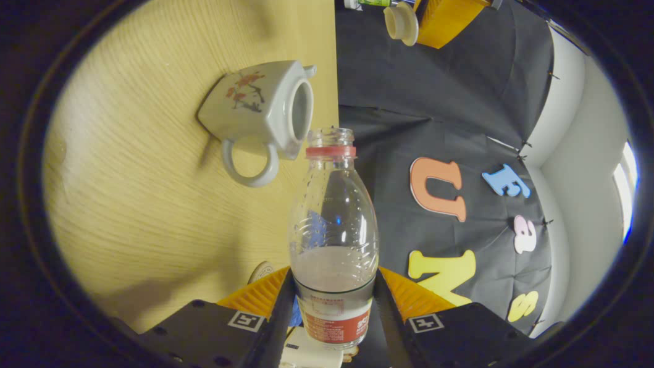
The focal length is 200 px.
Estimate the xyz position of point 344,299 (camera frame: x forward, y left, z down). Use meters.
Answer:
(0.105, -0.011, 0.079)

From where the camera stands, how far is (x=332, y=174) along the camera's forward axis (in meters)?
0.11

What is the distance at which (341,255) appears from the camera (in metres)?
0.11

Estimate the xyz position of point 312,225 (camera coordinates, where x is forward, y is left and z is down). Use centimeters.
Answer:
(10.8, 0.8, 2.5)

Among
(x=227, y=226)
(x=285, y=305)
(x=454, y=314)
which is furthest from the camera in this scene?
(x=227, y=226)

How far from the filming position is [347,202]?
0.11m

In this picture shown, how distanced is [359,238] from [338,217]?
0.061 ft

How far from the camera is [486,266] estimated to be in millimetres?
560

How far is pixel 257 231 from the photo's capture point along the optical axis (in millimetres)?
202

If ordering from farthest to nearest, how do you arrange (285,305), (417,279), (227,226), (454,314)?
1. (417,279)
2. (227,226)
3. (285,305)
4. (454,314)

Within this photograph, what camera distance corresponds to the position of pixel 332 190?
111 millimetres

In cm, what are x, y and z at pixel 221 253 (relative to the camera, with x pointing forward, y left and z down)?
(14.2, 8.8, 6.3)

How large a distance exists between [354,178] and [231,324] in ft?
0.35

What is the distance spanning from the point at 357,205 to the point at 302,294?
7.6 centimetres

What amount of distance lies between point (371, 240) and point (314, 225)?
0.04 metres

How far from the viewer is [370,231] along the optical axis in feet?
0.37

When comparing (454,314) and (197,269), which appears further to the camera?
(197,269)

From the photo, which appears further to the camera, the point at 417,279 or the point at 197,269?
the point at 417,279

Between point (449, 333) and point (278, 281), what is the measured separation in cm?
10.4

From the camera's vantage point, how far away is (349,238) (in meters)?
0.11

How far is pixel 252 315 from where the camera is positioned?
0.07 meters

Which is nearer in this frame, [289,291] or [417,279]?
[289,291]

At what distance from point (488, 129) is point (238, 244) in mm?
1214
